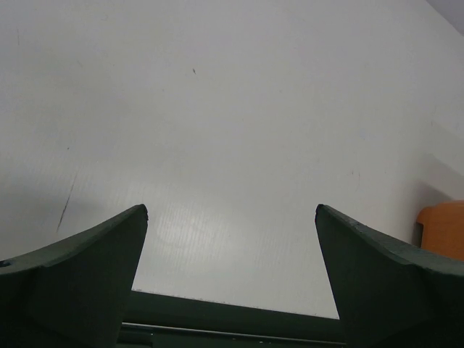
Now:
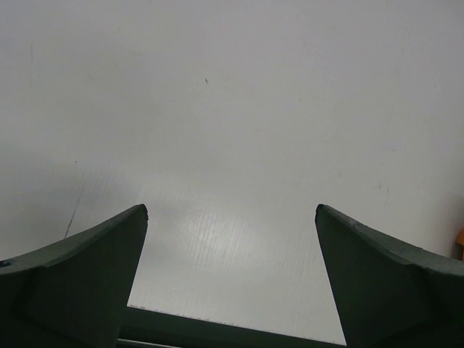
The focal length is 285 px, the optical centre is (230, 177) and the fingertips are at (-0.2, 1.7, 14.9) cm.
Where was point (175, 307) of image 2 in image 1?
[169, 288]
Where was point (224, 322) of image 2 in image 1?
[216, 300]
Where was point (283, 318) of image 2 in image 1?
[269, 295]
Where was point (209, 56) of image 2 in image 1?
[195, 48]
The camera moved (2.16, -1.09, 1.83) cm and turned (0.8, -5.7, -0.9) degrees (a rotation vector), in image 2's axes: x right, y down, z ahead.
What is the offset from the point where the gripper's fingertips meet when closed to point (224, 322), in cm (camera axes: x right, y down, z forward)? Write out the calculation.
Same point in image 1: (216, 300)
Lens distortion: small
With the camera's turn undone = (216, 300) rotated by (-0.8, 5.7, 0.9) degrees = (242, 305)
Shift in x = 242 - 224 = 18 px
Pixels from centre = 242 - 230 = 12 px
Depth = (focal length × move right - pixels from centre × move ahead) / shift = (285 × 2.16 - 12 × 1.83) / 18 = (615.6 - 21.96) / 18 = 593.64 / 18 = 33.0 cm
Right of the camera = (x - centre x) × depth / focal length = (224 - 230) × 33.0 / 285 = -0.7 cm
Down from the camera = (y - centre y) × depth / focal length = (322 - 177) × 33.0 / 285 = 16.8 cm
Offset = (right, down, depth) - fingertips = (-0.7, 16.8, 33.0) - (-0.2, 1.7, 14.9) = (-0.5, 15.1, 18.1) cm
Would closing now pinch that exact spot? no
